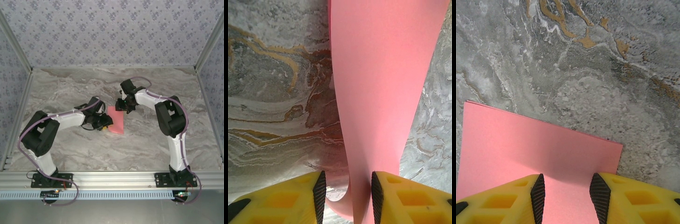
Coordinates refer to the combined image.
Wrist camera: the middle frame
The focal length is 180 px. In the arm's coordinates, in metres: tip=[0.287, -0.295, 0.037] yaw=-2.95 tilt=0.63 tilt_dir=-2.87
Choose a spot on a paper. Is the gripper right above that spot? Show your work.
Paper: at (381, 94)
Spot straight below the gripper: (325, 157)
Offset right in the image ≈ 0.042 m
Offset up in the image ≈ 0.033 m
Image right, in the arm's axes = (cos(yaw), sin(yaw)) = (cos(-2.95), sin(-2.95)) = (-0.982, -0.190)
Image up, in the arm's axes = (-sin(yaw), cos(yaw)) = (0.190, -0.982)
Move = offset right * image right + offset up * image up = 0.042 * (-0.982, -0.190) + 0.033 * (0.190, -0.982) = (-0.035, -0.040) m
Goal = tip + move = (0.287, -0.295) + (-0.035, -0.040) = (0.252, -0.335) m
Length of the move = sqrt((-0.035)^2 + (-0.040)^2) = 0.053 m
Lined up (within 0.02 m)? 0.053 >= 0.02, so no
